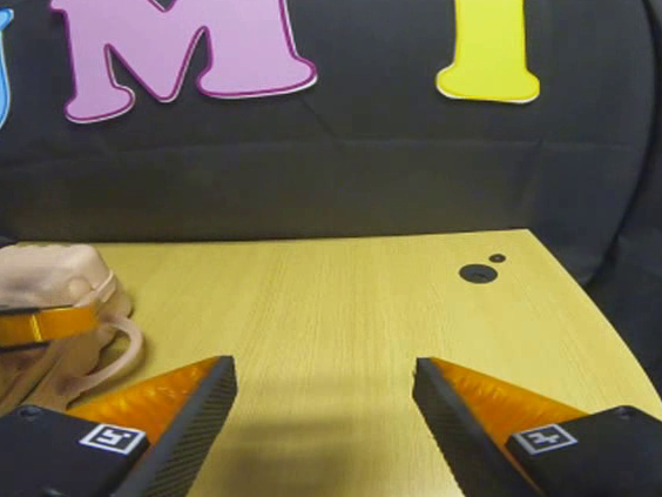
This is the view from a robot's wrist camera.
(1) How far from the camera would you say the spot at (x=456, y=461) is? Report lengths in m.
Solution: The z-distance from the camera to the spot at (x=456, y=461) is 0.099 m.
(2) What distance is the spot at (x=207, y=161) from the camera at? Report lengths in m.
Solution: Looking through the camera, the spot at (x=207, y=161) is about 0.498 m away.
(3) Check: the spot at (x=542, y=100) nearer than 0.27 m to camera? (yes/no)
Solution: no
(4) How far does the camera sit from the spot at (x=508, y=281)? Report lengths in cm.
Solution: The distance between the lens and the spot at (x=508, y=281) is 49.0 cm.
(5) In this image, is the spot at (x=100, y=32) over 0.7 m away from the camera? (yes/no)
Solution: no
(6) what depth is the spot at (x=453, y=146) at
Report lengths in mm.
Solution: The distance from the camera to the spot at (x=453, y=146) is 510 mm.
